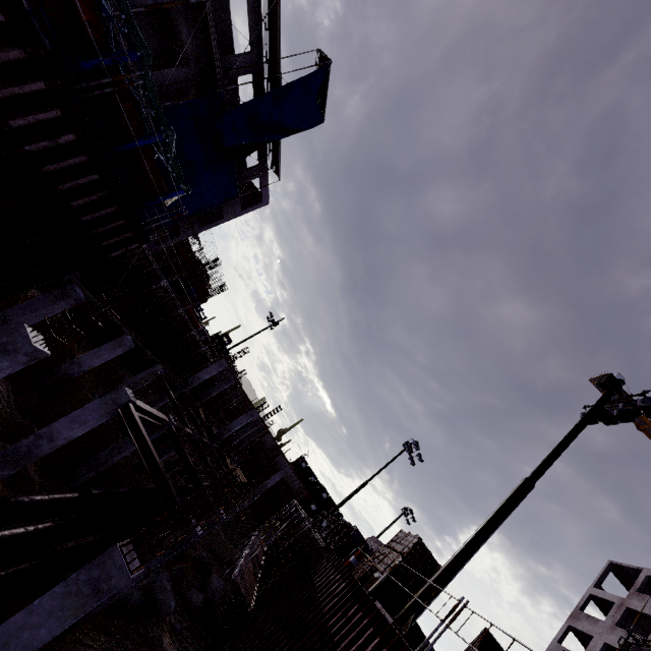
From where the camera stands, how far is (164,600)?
12.2 m

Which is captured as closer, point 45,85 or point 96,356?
point 45,85

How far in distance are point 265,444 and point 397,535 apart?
147ft

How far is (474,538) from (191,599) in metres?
13.5

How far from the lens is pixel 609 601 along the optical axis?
31.9 meters

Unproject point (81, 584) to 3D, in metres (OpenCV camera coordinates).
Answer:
(-3.97, 4.22, 5.31)

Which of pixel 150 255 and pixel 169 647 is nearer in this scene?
pixel 169 647

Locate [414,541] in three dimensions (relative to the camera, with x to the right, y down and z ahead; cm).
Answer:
(328, 796, 1198)

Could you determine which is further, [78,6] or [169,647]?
[169,647]

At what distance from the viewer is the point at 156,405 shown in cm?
2544

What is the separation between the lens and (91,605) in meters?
5.21

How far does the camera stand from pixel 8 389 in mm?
14094

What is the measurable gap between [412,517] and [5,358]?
4669 cm

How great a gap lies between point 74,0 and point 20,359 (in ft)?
23.1

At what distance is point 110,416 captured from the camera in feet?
37.5

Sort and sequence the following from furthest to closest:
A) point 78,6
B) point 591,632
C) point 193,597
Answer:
point 591,632 → point 193,597 → point 78,6

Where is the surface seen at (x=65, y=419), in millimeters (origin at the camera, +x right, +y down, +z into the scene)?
(-8614, 3119, 10789)

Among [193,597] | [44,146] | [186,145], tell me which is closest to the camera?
[44,146]

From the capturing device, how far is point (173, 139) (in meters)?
8.84

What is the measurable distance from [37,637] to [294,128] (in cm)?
2710

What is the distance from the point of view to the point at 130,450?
15.2 metres

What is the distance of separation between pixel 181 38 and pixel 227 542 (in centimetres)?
3499

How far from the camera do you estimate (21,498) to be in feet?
27.7
